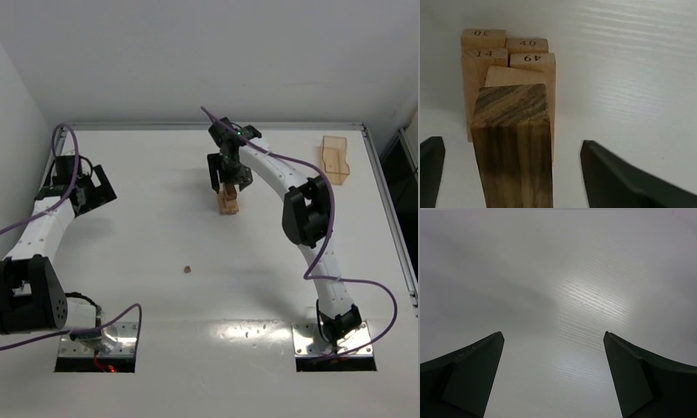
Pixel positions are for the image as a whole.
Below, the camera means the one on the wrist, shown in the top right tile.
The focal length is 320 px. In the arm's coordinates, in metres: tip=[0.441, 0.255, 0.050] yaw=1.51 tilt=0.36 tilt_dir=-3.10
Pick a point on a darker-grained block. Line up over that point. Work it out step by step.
Darker-grained block: at (512, 167)
Where the gripper would land: (510, 144)
Error right in the image ≈ 0.002 m
Error up in the image ≈ 0.008 m (as if seen from straight overhead; perspective puts the point's pixel below the landing spot)
Image right, in the arm's axes = (cos(yaw), sin(yaw)) = (cos(1.51), sin(1.51)) = (0.061, 0.998)
Image up, in the arm's axes = (-sin(yaw), cos(yaw)) = (-0.998, 0.061)
Move = error right * image right + error up * image up = 0.002 * (0.061, 0.998) + 0.008 * (-0.998, 0.061) = (-0.008, 0.002) m
New position = tip + move = (0.441, 0.255) + (-0.008, 0.002) = (0.433, 0.257) m
Length of the move = sqrt((-0.008)^2 + 0.002^2) = 0.008 m
Lined up already (within 0.02 m)? 0.008 < 0.02, so yes
